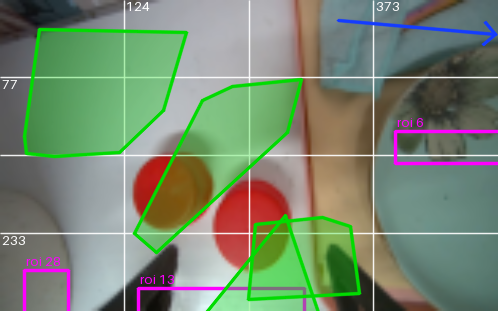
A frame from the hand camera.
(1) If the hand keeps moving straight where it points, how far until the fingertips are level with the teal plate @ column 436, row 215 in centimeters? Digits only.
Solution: 4.3
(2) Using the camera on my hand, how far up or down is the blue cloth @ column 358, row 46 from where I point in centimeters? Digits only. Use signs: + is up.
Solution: 9.8
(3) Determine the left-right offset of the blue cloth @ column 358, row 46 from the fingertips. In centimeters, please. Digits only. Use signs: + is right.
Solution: 9.0
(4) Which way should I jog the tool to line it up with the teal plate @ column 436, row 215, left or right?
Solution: right
